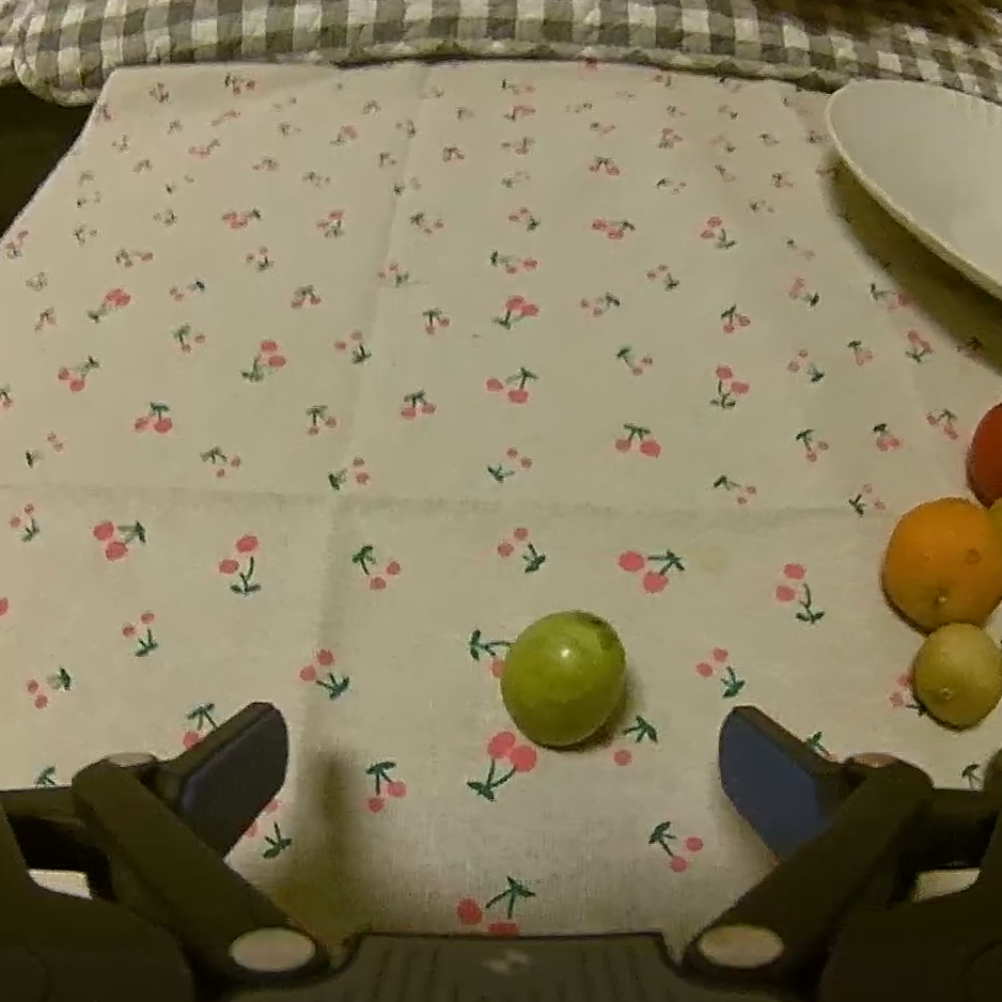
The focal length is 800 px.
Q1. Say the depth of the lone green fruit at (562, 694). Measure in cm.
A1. It's 16.7 cm away.

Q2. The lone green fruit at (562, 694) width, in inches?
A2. Close to 1.1 in.

